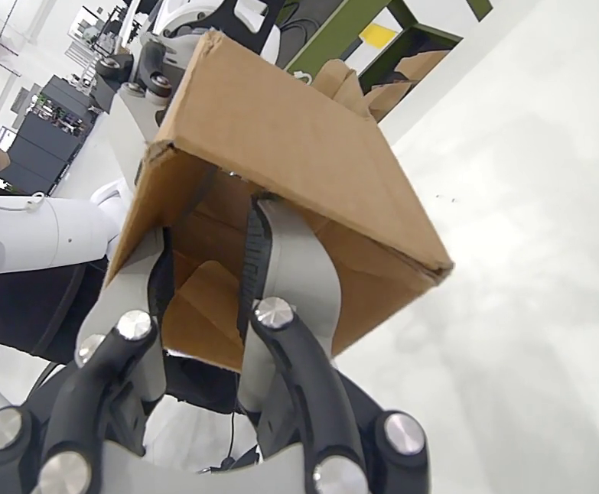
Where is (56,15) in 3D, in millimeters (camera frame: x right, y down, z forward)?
(-3752, -3639, 4797)

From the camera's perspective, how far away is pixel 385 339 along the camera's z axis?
52.0 cm

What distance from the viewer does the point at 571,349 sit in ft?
1.28

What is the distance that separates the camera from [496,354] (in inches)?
16.95

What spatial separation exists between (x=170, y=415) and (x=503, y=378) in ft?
5.59

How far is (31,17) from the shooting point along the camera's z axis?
468.3 cm

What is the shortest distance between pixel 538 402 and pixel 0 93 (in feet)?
22.14

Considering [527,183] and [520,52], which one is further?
[520,52]

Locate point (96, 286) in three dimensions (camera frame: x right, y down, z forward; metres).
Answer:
(-0.471, 0.094, 0.767)

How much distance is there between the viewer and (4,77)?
4.58 meters

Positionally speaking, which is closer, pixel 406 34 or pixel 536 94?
pixel 536 94

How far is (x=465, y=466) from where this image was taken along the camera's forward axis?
15.99 inches

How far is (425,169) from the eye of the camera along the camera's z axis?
58.4cm

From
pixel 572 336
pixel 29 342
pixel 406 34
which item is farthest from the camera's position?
pixel 406 34

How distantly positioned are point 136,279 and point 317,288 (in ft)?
0.15

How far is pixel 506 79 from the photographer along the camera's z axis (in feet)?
1.80

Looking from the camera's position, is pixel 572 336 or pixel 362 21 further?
pixel 362 21

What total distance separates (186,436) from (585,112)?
1722 mm

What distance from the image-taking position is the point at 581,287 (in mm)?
406

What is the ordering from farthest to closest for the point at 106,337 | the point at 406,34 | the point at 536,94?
the point at 406,34
the point at 536,94
the point at 106,337

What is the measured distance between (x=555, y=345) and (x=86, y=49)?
21.591ft

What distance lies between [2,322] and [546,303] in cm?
87.6

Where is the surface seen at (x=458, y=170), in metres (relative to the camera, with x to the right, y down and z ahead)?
(0.209, -0.104, 0.547)
